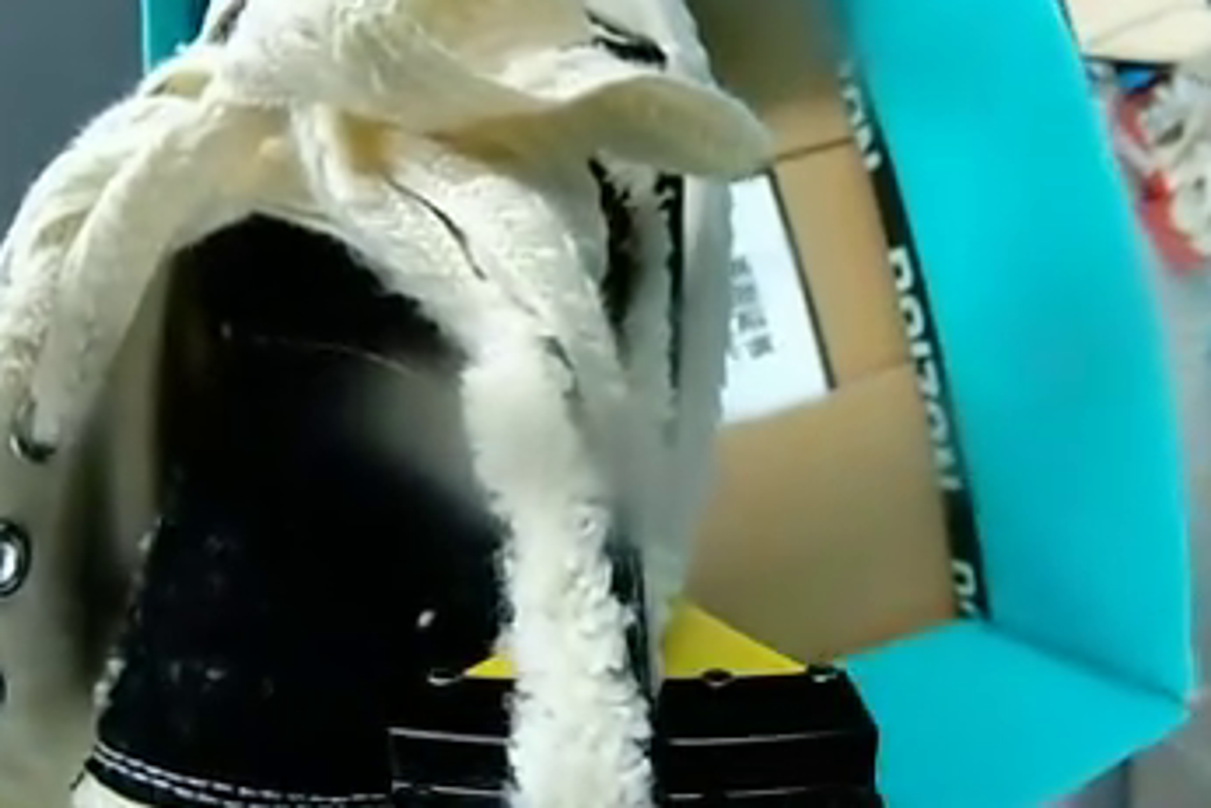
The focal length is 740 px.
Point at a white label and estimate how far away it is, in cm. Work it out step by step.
Pixel: (771, 372)
Opposite edges: (777, 204), (777, 410)
Span in pixels = 410 − 204 = 206 px
Actual span ≈ 9.7 cm
Distance from the camera = focal length × actual span ÷ span in pixels = 740 × 9.7 ÷ 206 = 34.8 cm
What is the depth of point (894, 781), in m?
0.231
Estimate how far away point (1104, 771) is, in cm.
18.7
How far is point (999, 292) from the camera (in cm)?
26.4
